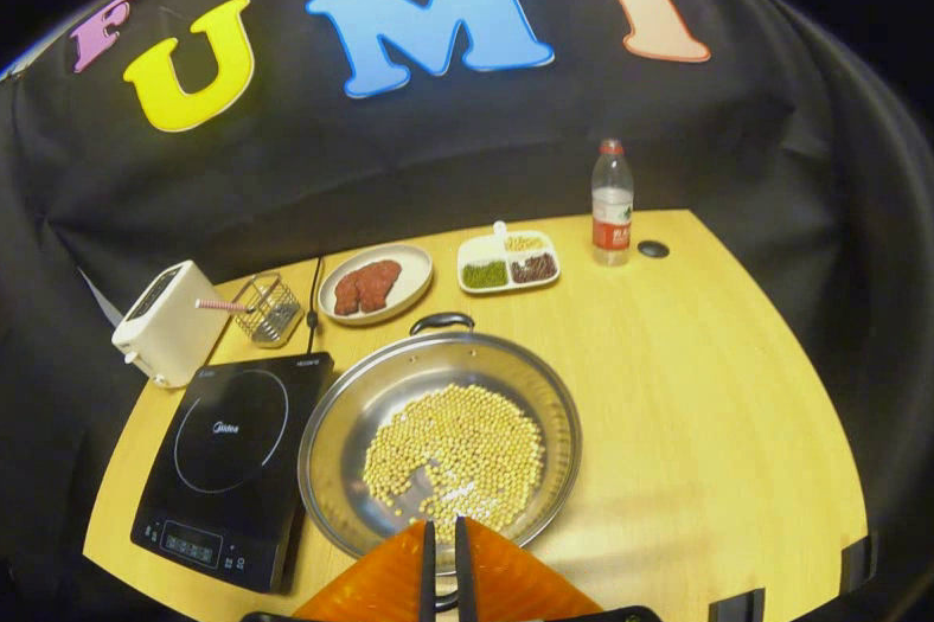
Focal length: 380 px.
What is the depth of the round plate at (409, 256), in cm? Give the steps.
True span ~ 21.0 cm
Edges: (316, 304), (432, 266)
Span in the image = sqrt((432 - 316)**2 + (304 - 266)**2) = 122 px
Distance from the camera = focal length * true span / span in the image = 380 * 21.0 / 122 = 65.4 cm
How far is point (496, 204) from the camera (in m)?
0.63
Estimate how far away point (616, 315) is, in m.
0.47
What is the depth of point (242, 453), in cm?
38.9
